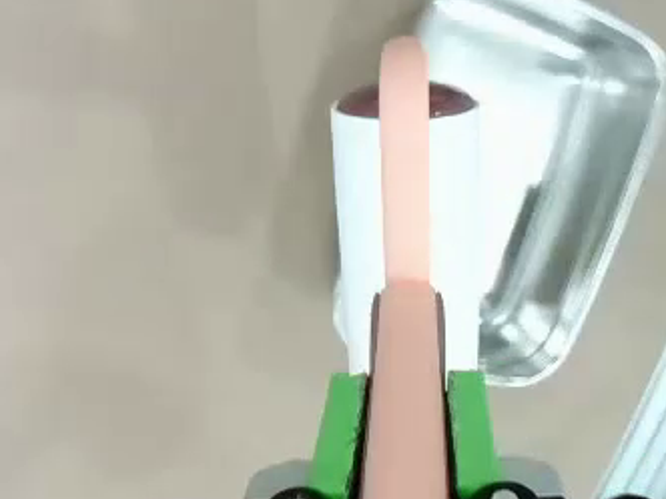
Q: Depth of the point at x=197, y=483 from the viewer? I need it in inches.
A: Approx. 15.8 in.
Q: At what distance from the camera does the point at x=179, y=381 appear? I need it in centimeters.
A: Approx. 38.0 cm.
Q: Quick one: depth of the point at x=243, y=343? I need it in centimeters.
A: Approx. 38.0 cm.
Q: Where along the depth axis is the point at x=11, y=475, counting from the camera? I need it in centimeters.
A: Approx. 37.7 cm.
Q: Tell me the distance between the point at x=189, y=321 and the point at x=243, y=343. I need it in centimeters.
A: Approx. 3.1 cm.
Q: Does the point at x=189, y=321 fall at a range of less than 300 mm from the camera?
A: No.
